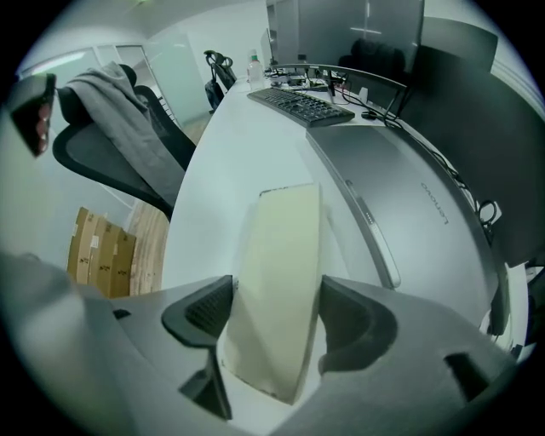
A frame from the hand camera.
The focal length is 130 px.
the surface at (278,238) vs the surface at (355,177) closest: The surface at (278,238)
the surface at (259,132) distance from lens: 24.0 cm
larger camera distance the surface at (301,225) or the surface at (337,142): The surface at (337,142)
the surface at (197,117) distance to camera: 255.9 cm
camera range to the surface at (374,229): 9.5 cm
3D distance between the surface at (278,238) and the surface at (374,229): 8.5 cm
